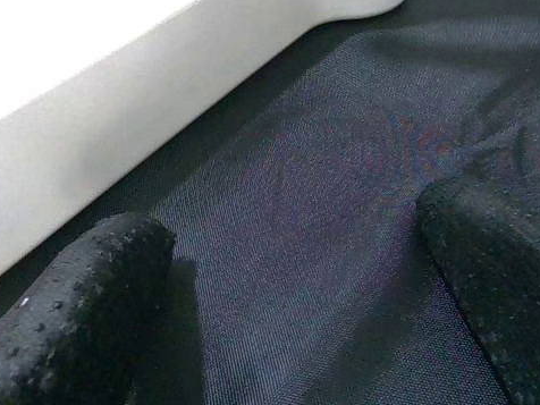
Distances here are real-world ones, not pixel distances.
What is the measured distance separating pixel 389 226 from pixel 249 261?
3.6 centimetres

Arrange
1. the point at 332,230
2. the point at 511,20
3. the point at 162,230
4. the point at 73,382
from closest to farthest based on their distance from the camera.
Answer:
the point at 73,382, the point at 162,230, the point at 332,230, the point at 511,20

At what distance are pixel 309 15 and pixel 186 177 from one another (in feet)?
0.24

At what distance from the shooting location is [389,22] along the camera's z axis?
167 millimetres

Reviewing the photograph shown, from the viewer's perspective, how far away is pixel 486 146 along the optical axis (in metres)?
0.13

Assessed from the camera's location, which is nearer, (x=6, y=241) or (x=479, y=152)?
(x=6, y=241)

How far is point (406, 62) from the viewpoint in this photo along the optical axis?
154mm

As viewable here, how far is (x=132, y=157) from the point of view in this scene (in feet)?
0.39

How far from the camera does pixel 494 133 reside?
13.0 centimetres

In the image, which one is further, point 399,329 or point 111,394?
point 399,329

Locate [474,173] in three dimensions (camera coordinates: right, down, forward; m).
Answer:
(0.055, -0.008, 0.121)

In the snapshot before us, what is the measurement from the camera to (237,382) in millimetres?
92

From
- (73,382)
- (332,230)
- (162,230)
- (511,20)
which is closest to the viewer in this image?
(73,382)

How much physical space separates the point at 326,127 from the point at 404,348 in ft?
0.23

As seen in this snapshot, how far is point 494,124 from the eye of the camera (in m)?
0.13

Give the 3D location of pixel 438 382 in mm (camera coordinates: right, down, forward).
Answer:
(33, 35, 88)

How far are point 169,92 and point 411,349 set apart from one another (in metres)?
0.08

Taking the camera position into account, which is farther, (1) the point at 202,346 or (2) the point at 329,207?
(2) the point at 329,207

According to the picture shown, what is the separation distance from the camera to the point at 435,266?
0.10 metres

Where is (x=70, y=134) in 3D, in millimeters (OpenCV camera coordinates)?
(-43, -15, 97)

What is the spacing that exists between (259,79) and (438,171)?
0.07 metres

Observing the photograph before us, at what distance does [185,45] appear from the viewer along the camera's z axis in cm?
11.2

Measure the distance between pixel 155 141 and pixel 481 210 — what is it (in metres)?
0.08
